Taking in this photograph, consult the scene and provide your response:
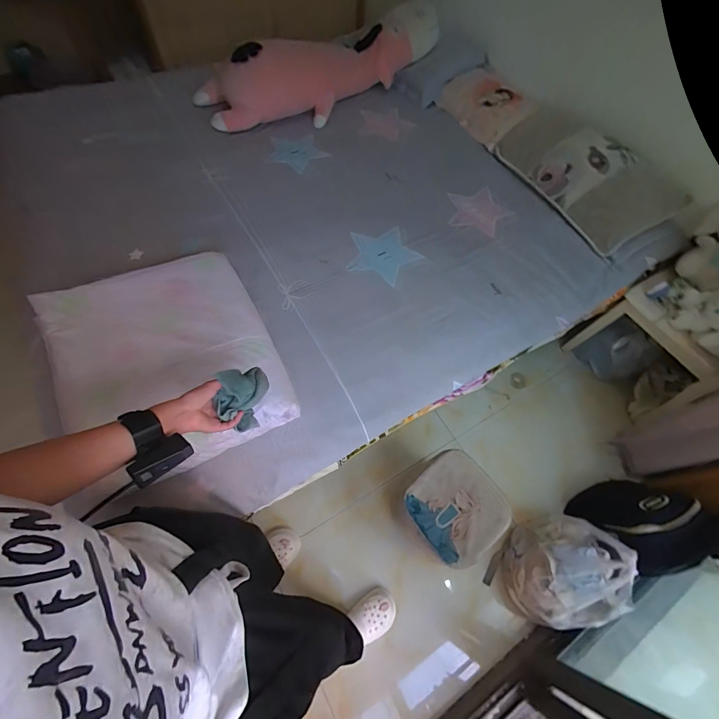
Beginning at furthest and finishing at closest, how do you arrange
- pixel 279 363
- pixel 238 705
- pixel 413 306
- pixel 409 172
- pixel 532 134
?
pixel 409 172, pixel 532 134, pixel 413 306, pixel 279 363, pixel 238 705

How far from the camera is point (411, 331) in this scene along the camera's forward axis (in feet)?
3.253

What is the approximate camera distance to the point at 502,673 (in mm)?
1007

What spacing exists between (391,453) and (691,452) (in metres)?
0.906

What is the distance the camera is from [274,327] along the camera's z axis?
952 mm

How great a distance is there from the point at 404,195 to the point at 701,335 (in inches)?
44.32

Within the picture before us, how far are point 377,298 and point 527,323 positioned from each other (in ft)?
1.561

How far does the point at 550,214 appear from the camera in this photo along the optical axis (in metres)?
1.181

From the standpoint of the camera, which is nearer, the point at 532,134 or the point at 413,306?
the point at 413,306

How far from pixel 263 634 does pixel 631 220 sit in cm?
141.1

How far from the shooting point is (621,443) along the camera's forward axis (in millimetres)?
1254

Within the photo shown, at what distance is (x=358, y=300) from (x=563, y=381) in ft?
3.376

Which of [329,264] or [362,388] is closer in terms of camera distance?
[362,388]

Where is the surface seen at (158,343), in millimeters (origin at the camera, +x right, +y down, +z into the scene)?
(-455, -36, 799)

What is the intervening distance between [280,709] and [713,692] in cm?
179.3

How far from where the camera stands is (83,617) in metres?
0.200

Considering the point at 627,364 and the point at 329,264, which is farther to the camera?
the point at 627,364

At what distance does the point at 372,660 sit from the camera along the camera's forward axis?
1.132 metres

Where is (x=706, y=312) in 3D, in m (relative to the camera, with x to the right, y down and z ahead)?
(1.031, -0.141, 1.042)

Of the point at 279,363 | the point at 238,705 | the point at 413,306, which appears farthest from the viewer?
the point at 413,306

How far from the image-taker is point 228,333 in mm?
813

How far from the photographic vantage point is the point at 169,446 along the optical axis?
443mm

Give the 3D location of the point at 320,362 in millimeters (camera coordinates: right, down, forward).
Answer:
(-105, 7, 945)
